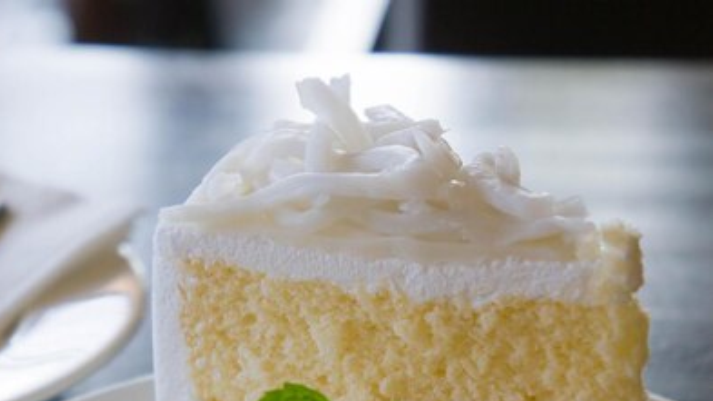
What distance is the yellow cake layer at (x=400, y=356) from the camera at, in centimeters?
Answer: Estimated at 52.3 cm.
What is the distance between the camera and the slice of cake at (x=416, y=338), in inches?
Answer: I'd estimate 20.5 in.
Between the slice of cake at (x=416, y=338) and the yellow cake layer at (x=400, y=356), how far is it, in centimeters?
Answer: roughly 0.6 cm
